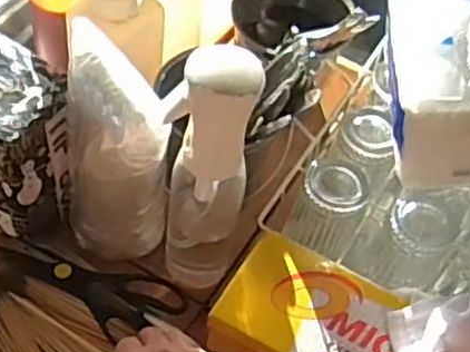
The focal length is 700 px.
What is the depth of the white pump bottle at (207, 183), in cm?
62.1
